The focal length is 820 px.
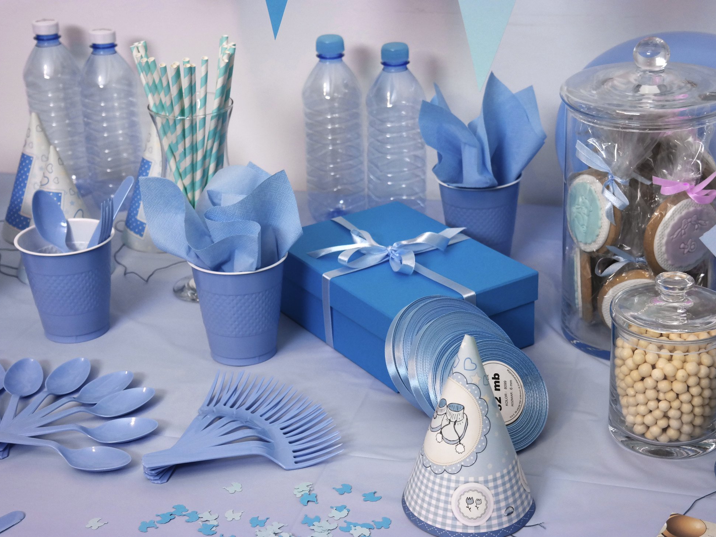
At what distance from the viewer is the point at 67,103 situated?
1433 millimetres

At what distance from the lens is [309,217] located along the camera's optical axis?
135 cm

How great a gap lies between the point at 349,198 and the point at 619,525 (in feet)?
2.66

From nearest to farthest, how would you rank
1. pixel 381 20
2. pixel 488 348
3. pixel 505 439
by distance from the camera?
pixel 505 439 < pixel 488 348 < pixel 381 20

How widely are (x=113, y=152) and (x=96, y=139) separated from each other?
0.04 m

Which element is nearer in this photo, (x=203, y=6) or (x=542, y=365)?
(x=542, y=365)

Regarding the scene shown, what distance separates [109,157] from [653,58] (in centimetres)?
96

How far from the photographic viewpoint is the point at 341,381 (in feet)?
3.02

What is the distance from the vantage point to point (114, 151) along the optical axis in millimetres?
1461

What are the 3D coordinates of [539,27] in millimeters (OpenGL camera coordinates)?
(275, 365, -1243)

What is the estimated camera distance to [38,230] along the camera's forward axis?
3.31 feet

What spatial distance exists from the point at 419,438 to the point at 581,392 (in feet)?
0.63

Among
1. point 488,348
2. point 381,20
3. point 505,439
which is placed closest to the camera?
point 505,439

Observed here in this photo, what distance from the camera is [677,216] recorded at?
0.84 m

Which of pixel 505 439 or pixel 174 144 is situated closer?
pixel 505 439

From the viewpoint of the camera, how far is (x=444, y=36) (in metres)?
1.30

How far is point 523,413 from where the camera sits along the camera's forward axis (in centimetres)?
78

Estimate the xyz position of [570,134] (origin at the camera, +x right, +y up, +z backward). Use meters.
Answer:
(0.25, 0.15, -0.95)

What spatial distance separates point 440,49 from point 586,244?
521 millimetres

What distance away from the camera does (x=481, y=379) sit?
0.65 m

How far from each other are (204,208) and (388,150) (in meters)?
0.50

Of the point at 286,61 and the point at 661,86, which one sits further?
the point at 286,61

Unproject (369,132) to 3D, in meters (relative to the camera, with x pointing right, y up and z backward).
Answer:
(0.02, 0.22, -1.36)
